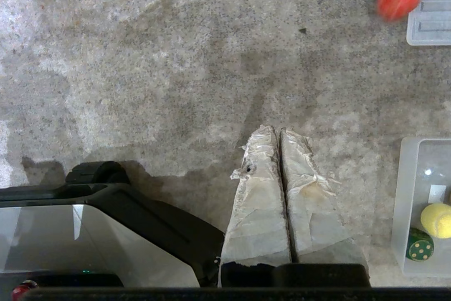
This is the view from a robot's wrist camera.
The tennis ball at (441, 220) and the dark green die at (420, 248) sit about 0.068 m from each other.
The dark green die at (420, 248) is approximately 0.052 m in width.
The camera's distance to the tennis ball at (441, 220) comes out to 0.513 m.
